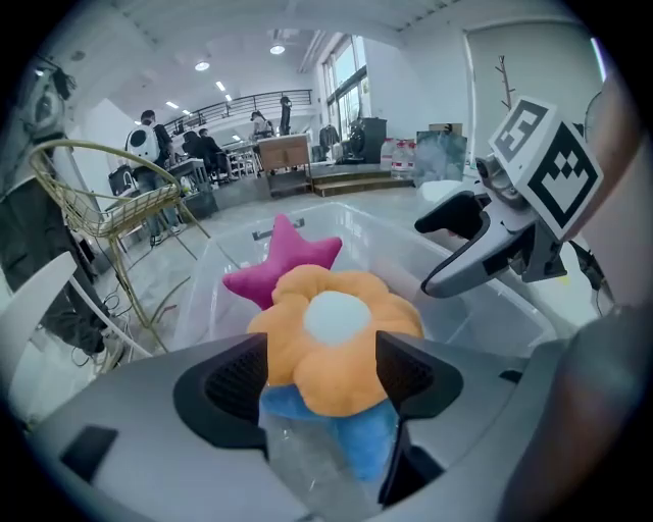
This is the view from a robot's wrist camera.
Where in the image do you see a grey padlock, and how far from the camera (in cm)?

Not found.

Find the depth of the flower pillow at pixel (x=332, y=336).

Roughly 23.2cm.

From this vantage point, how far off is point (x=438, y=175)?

Roughly 162.0cm.

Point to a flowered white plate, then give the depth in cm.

Not in frame.

